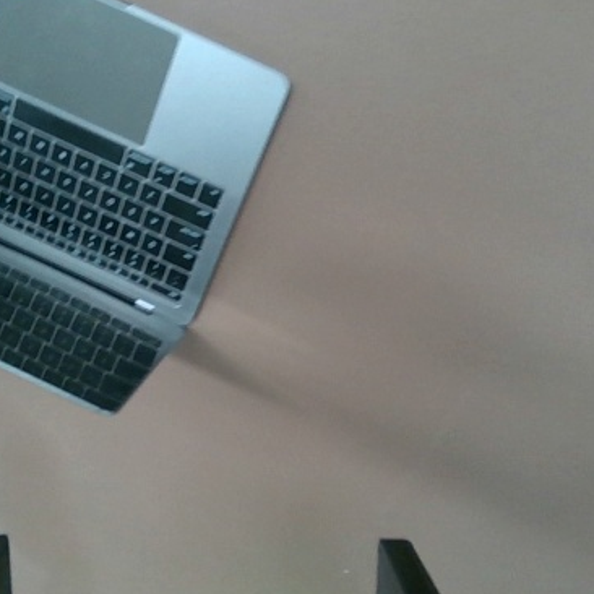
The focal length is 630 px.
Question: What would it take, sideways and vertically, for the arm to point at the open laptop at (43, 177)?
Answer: Correction is 142 millimetres to the left and 136 millimetres up.

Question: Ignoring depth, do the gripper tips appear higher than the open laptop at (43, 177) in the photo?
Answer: No.

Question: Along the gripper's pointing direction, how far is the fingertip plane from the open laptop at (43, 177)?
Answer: 351 millimetres from the fingertips.

